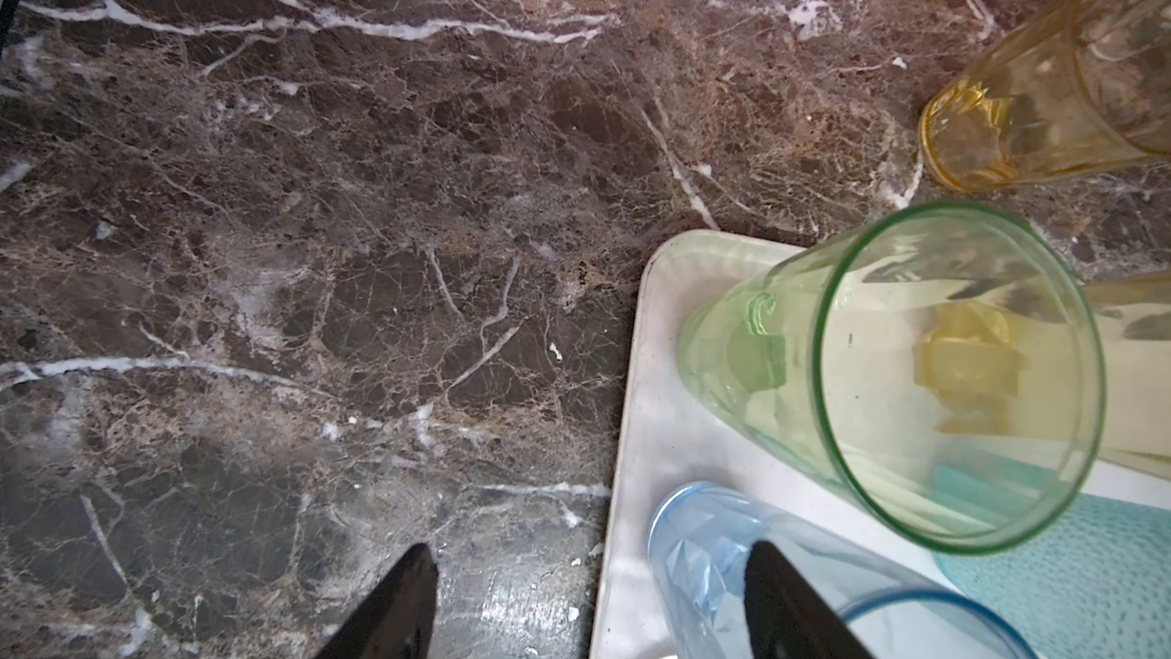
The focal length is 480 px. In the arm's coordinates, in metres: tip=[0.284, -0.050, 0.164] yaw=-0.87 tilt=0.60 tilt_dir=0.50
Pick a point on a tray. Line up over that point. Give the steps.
Tray: at (678, 446)
Spot straight below the gripper: (540, 440)
Gap right in the picture ≈ 0.073 m
Gap up in the picture ≈ -0.004 m
Picture right, in the arm's axes = (cos(yaw), sin(yaw)) = (cos(-0.87), sin(-0.87)) = (0.645, -0.764)
Picture up, in the arm's axes = (-sin(yaw), cos(yaw)) = (0.764, 0.645)
Move = gap right × picture right + gap up × picture up = 0.073 × (0.645, -0.764) + (-0.004) × (0.764, 0.645) = (0.044, -0.058) m
Goal = tip + move = (0.284, -0.050) + (0.044, -0.058) = (0.328, -0.108) m
Distance to move = √(0.044² + (-0.058)²) = 0.073 m
Already lined up (within 0.02 m)? 0.073 ≥ 0.02, so no
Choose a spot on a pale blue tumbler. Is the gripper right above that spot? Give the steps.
Pale blue tumbler: at (1138, 591)
Spot straight below the gripper: (540, 440)
Gap right in the picture ≈ 0.208 m
Gap up in the picture ≈ -0.038 m
Picture right, in the arm's axes = (cos(yaw), sin(yaw)) = (cos(-0.87), sin(-0.87)) = (0.645, -0.764)
Picture up, in the arm's axes = (-sin(yaw), cos(yaw)) = (0.764, 0.645)
Move = gap right × picture right + gap up × picture up = 0.208 × (0.645, -0.764) + (-0.038) × (0.764, 0.645) = (0.105, -0.183) m
Goal = tip + move = (0.284, -0.050) + (0.105, -0.183) = (0.389, -0.233) m
Distance to move = √(0.105² + (-0.183)²) = 0.211 m
Lined up (within 0.02 m)? 0.211 ≥ 0.02, so no
